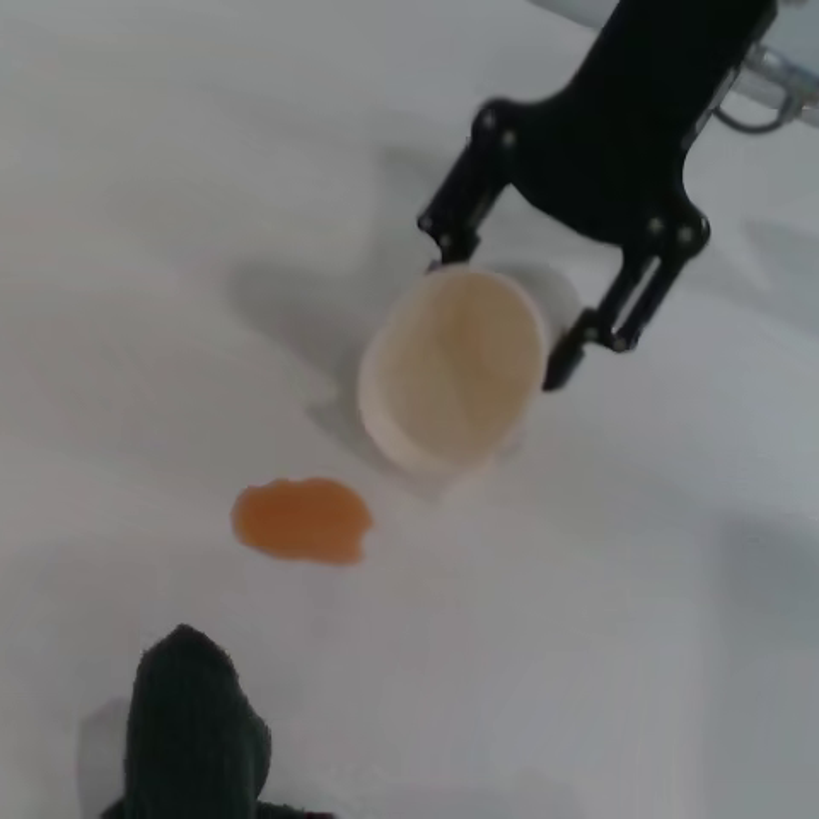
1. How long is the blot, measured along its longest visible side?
1.9 inches
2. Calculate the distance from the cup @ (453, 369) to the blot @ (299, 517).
3.3 inches
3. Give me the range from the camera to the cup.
15.3 inches
